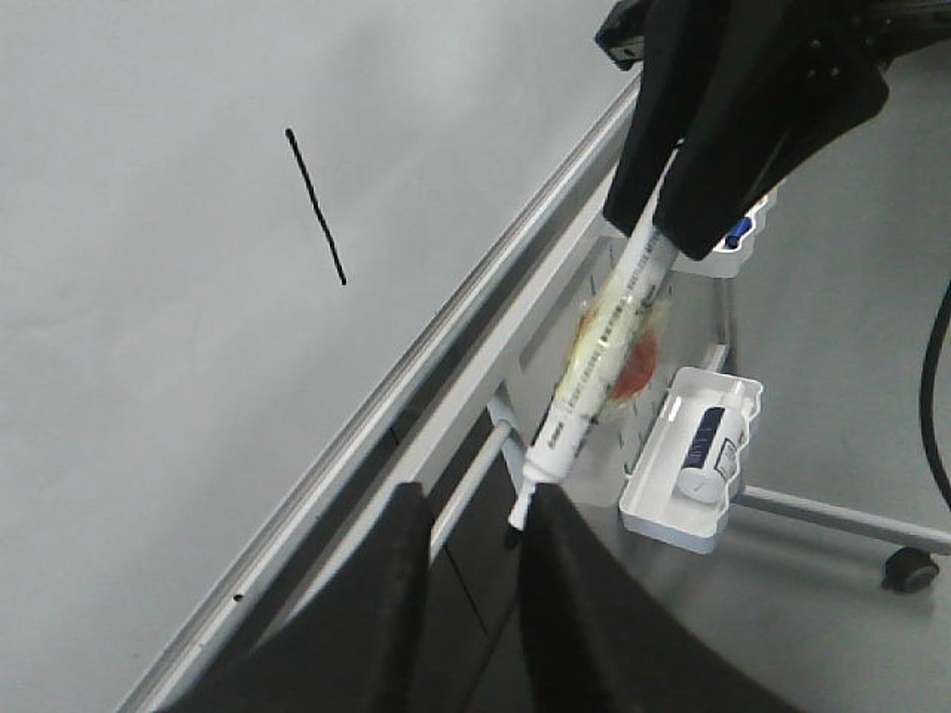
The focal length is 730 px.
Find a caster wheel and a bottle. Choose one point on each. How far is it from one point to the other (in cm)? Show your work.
Caster wheel: pixel (910, 568), depth ≈ 97.0 cm
Bottle: pixel (693, 468), depth ≈ 64.1 cm
Offset in the image plane ≈ 42.6 cm
Depth offset = 97.0 − 64.1 = 32.9 cm
Distance = √(offset in the image plane² + depth offset²) = √(42.6² + 32.9²) = 53.8 cm
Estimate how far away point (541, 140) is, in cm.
42.4
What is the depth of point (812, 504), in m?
1.04
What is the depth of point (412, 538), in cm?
10.2
